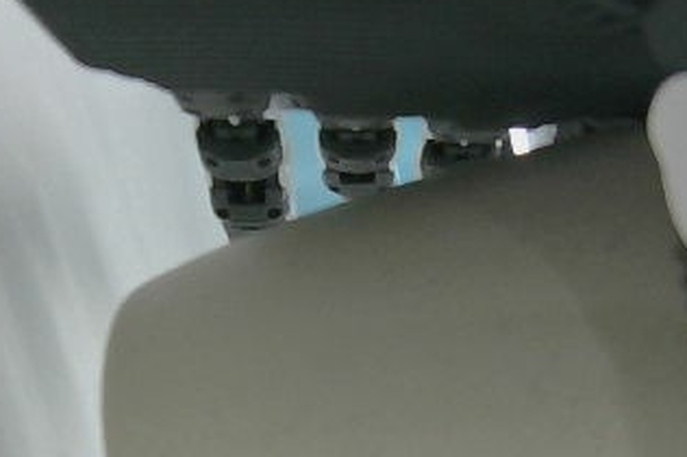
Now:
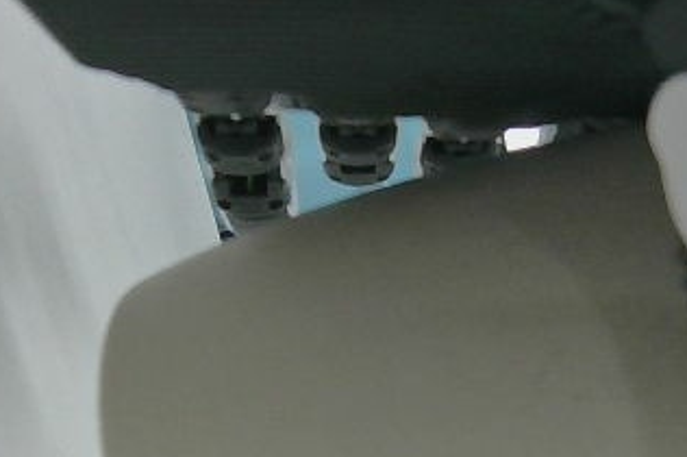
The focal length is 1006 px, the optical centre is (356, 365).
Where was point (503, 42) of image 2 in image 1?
on the gripper
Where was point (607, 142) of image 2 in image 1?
on the gripper
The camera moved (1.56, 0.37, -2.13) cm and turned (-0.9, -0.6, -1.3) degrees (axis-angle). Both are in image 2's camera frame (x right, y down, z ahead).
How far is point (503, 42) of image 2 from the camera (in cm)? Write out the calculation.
Match in image 1: it moves with the camera, so can't triangulate
Depth by eye ~ 8.7 cm
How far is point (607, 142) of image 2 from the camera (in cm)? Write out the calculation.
Match in image 1: it moves with the camera, so can't triangulate
Depth by eye ~ 11.0 cm
